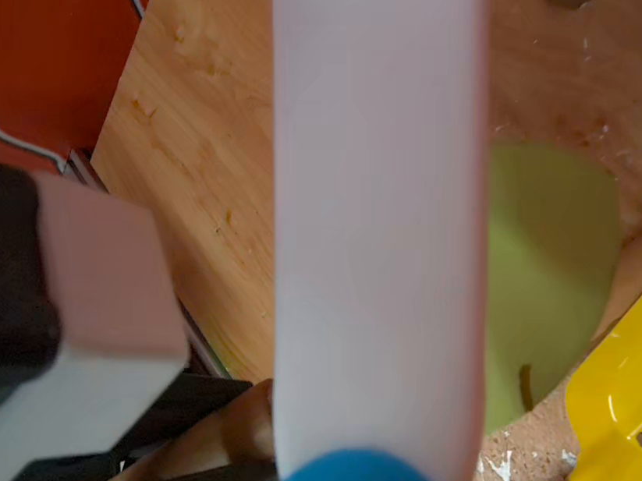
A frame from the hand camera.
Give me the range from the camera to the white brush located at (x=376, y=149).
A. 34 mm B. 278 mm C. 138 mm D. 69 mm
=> D
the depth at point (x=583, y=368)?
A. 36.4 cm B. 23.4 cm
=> B
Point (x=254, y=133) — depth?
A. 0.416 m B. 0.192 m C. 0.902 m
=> A
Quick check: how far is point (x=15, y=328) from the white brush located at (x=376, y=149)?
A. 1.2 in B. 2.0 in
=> B
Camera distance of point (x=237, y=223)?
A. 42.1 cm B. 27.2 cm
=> A
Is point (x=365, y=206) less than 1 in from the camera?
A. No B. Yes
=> A
